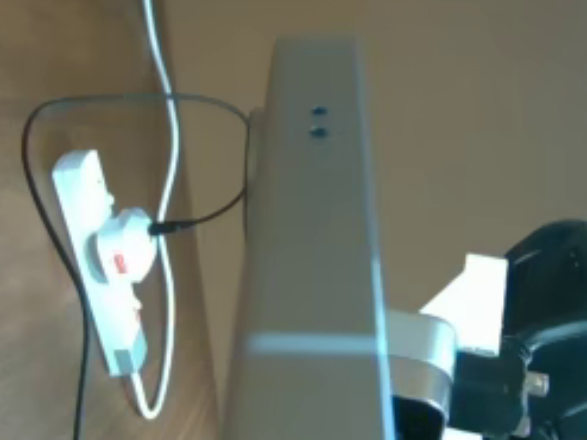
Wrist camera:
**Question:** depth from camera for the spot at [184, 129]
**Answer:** About 102.9 centimeters.

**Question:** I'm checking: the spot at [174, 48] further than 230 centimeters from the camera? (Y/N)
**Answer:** N.

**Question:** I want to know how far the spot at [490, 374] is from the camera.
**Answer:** About 15.9 centimeters.

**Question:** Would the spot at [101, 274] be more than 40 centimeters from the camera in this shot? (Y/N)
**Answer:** Y.

